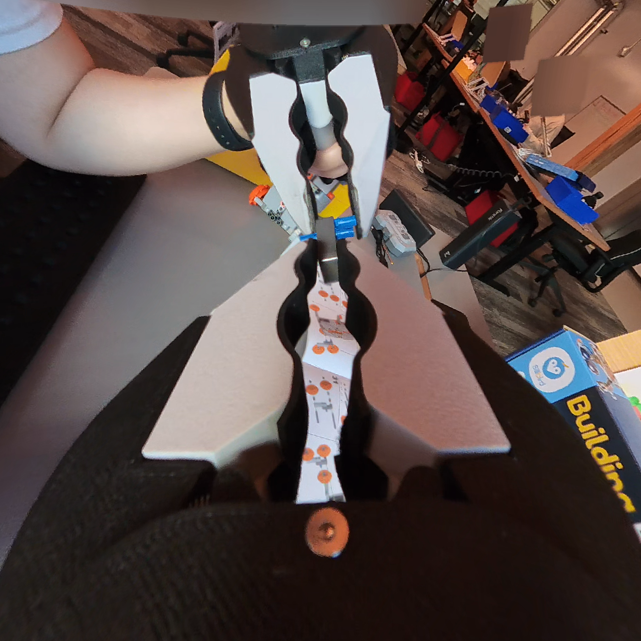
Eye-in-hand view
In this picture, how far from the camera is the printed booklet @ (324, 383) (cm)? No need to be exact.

45 cm

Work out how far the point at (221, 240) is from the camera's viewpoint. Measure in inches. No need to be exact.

19 in

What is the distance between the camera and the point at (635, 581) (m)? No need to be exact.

0.05 m

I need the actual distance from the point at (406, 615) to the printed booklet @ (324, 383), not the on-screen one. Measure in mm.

405 mm

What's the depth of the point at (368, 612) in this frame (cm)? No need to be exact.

5 cm

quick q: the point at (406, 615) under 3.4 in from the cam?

yes

